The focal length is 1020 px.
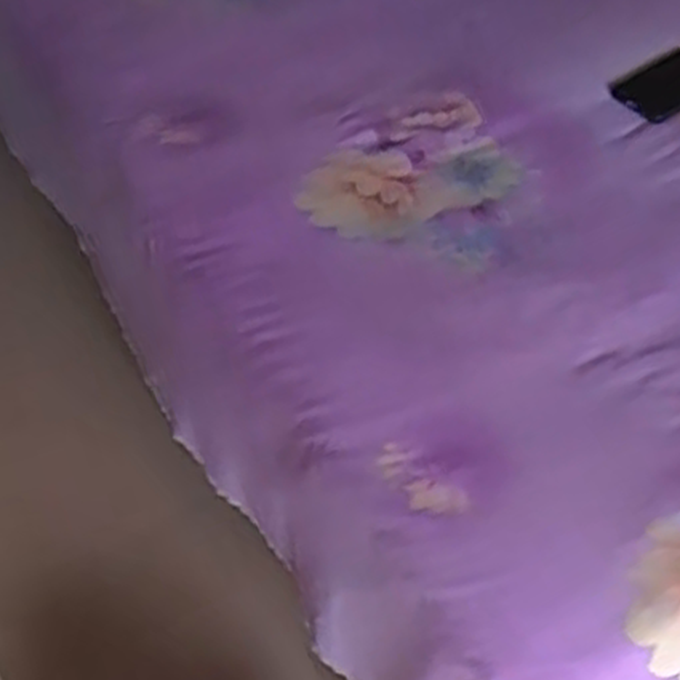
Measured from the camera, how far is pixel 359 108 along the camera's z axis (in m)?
1.245

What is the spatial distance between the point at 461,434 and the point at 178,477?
697 millimetres

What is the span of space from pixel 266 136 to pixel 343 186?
0.377 ft

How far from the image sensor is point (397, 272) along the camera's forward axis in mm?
1054

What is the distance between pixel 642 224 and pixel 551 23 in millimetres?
415

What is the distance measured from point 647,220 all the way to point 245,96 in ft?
1.600

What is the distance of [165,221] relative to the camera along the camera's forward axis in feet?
3.839

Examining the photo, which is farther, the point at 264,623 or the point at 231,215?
the point at 264,623

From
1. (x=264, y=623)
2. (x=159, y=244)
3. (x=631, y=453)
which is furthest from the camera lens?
(x=264, y=623)

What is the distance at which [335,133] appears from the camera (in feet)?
4.009

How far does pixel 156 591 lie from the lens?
1.514 meters

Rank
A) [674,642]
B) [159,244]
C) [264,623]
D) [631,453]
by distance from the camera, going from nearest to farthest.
[674,642], [631,453], [159,244], [264,623]

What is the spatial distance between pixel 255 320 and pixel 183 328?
253 millimetres

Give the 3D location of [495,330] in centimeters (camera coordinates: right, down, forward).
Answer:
(15.3, -1.0, 100.5)

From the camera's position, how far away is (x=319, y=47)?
50.78 inches

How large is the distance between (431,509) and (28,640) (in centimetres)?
87.8

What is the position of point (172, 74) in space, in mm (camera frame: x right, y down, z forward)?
(-207, -327, 1235)

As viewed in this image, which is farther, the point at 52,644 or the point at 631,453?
the point at 52,644

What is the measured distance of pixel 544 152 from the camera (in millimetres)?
1204

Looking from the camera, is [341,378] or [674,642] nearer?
[674,642]

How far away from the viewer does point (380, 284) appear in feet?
3.429

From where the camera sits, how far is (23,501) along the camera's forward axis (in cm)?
150.5

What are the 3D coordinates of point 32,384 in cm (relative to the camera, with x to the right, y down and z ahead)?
(-47.4, 6.9, 155.4)
